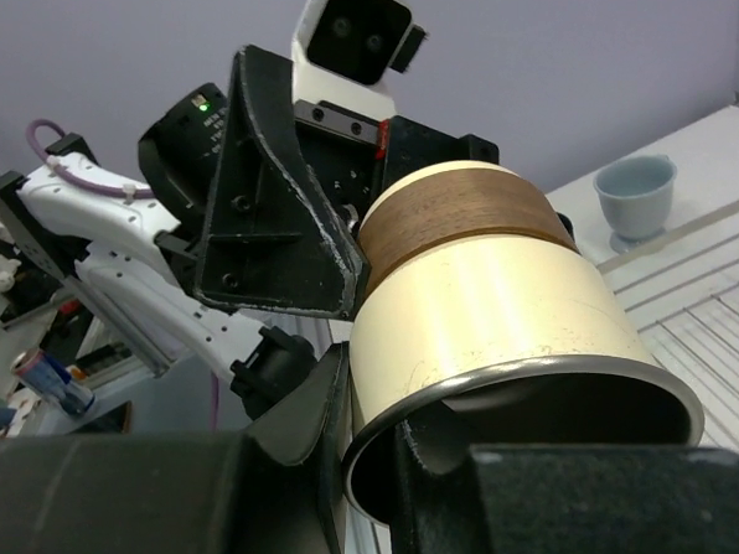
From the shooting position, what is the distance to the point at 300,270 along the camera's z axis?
0.158 meters

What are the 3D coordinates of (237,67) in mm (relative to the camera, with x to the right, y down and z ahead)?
(-47, -75, 175)

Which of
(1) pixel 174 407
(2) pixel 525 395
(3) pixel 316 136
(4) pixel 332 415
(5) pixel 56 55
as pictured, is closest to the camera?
(4) pixel 332 415

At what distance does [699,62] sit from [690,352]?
51.9 centimetres

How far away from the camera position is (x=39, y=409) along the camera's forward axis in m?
0.882

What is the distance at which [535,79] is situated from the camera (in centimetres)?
70.5

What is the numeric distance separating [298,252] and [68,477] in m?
0.126

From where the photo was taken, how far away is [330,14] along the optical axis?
21.8cm

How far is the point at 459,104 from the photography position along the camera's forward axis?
0.703m

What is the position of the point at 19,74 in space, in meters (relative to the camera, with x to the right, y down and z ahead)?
(-0.421, -0.242, 0.583)

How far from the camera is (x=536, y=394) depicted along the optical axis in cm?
15.3

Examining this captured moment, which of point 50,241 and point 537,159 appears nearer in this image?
point 50,241

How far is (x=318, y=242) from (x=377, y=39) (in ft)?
0.425

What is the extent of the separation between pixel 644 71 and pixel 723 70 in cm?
14.0

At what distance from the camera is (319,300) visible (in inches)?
5.80

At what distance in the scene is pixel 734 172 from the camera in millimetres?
630

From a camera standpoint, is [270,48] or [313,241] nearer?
[313,241]

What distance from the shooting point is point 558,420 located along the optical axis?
5.85 inches

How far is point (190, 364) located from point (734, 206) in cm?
75.1

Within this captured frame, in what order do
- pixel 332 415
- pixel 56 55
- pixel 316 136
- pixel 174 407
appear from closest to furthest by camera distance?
pixel 332 415 → pixel 316 136 → pixel 56 55 → pixel 174 407

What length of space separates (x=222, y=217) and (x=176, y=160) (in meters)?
0.101

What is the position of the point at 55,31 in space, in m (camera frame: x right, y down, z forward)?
(-0.365, -0.285, 0.565)

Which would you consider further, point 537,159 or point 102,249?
point 537,159
